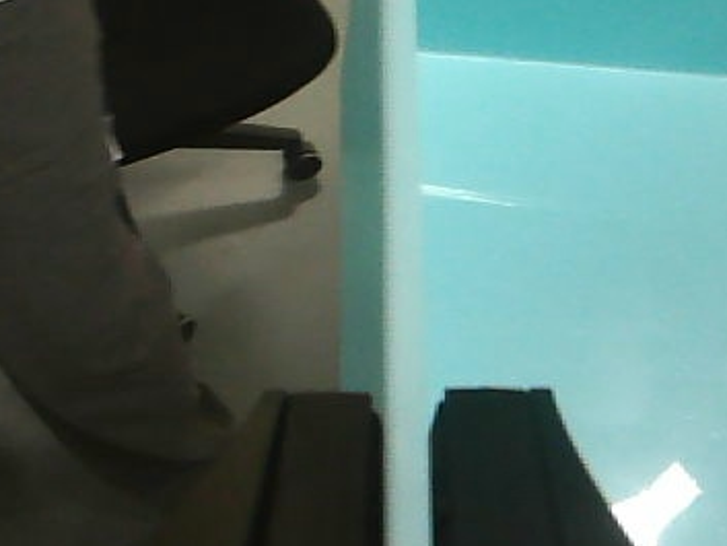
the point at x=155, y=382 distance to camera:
1023 millimeters.
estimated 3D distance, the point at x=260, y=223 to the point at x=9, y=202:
827 millimeters.
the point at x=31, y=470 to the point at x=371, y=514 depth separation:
1163 millimeters.
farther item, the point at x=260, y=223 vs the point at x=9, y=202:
The point at x=260, y=223.
